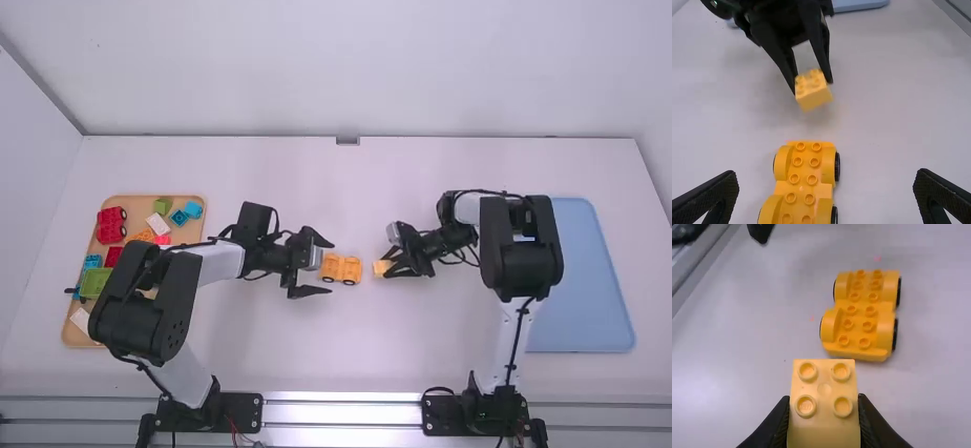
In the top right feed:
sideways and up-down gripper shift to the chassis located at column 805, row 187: left 1 inch and down 2 inches
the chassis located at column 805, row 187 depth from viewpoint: 6 inches
